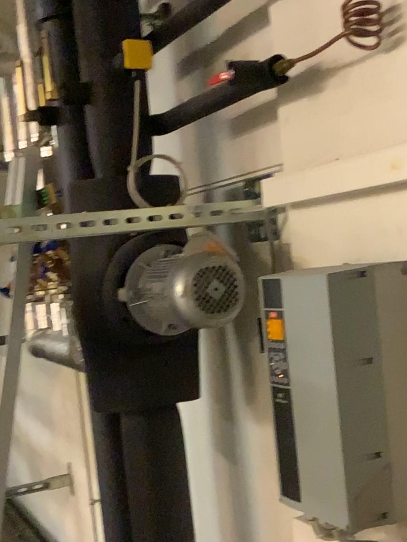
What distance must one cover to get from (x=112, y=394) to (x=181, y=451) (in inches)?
16.2

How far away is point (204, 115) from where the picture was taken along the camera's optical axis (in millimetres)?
1859

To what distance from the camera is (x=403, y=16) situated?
133cm

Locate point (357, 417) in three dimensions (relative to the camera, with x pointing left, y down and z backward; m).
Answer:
(-0.24, 0.23, -1.26)

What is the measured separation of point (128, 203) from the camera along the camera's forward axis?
1864 millimetres

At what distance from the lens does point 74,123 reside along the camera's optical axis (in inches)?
84.8

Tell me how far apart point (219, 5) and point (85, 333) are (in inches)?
30.7

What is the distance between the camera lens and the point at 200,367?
2.30 meters

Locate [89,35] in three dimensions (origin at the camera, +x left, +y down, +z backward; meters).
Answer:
(0.27, -0.56, -1.98)

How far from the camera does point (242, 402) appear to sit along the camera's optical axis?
2152mm

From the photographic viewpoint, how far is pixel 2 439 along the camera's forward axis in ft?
11.2

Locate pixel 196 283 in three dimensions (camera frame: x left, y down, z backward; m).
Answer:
(0.01, 0.03, -1.57)

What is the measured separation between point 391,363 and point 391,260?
0.21 m

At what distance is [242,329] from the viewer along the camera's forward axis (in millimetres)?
2058

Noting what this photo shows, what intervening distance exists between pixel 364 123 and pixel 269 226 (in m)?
0.49

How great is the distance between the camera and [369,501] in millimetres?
1260
